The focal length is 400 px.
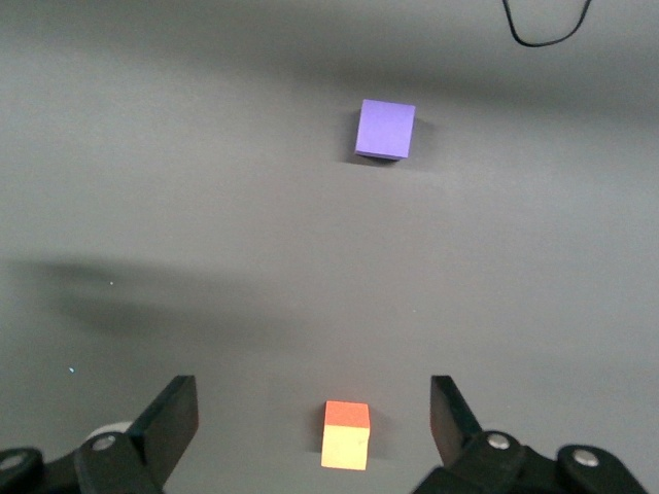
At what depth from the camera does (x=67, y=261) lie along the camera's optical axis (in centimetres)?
55.8

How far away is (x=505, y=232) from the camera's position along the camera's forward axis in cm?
53.9

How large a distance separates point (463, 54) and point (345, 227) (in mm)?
271

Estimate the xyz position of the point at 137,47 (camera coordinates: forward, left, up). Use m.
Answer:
(0.515, 0.254, 0.262)

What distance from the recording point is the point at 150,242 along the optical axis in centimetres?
55.1

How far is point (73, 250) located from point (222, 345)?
0.248 m

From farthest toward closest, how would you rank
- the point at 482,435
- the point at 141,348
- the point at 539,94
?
1. the point at 141,348
2. the point at 539,94
3. the point at 482,435

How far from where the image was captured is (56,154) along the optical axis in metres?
0.536

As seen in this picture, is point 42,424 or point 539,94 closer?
point 539,94

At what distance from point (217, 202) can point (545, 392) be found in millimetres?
537

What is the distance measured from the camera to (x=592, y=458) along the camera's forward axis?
0.093 metres

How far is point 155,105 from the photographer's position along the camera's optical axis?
0.525 metres

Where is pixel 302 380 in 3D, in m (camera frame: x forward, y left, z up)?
(0.575, 0.043, -0.191)

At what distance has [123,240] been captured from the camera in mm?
552

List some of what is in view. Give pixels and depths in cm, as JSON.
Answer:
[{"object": "orange block", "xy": [346, 434], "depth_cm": 52.2}, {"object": "purple block", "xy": [387, 129], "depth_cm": 46.7}]

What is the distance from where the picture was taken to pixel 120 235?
551 mm

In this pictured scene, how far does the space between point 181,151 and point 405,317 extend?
1.247ft

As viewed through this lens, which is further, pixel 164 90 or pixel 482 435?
pixel 164 90
